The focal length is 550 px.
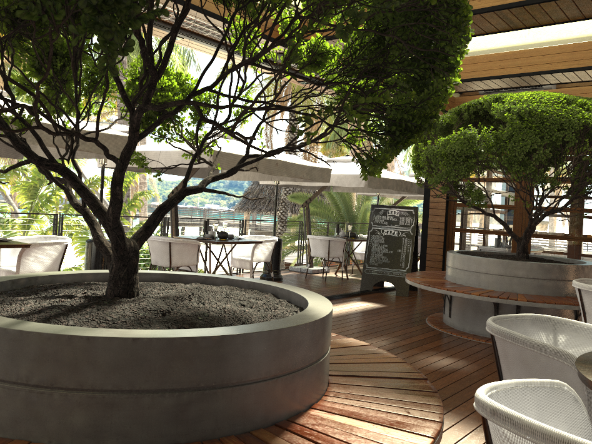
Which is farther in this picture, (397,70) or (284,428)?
(397,70)

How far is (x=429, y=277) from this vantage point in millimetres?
6677

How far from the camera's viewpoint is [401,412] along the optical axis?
2.09 metres

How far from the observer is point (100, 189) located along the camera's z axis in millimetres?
6885

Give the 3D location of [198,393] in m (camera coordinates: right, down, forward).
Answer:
(-0.30, 0.53, 1.73)

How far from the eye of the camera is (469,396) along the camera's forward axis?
3.98 meters

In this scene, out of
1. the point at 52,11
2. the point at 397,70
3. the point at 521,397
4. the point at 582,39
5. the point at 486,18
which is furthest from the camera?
the point at 582,39

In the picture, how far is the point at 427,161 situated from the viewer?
6.80m

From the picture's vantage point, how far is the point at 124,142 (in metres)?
5.41

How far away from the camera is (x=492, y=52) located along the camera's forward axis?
28.2 ft

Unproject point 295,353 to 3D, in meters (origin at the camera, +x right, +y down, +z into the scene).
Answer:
(0.00, 0.46, 1.98)

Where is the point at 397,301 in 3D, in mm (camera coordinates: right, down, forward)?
(1478, 1146, 8075)

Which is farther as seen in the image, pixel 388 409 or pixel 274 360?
pixel 388 409

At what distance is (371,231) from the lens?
9.03 m

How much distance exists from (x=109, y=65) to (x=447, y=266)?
19.2 feet

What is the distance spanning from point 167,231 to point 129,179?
572 cm

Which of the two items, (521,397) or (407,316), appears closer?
(521,397)

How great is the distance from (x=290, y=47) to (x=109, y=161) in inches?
198

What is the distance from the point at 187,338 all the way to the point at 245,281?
1.34m

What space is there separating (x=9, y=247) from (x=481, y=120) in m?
5.12

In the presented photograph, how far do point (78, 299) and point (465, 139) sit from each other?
13.9 feet

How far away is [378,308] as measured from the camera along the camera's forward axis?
735 cm

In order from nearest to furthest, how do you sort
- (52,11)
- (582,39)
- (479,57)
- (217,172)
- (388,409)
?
(52,11)
(388,409)
(479,57)
(582,39)
(217,172)
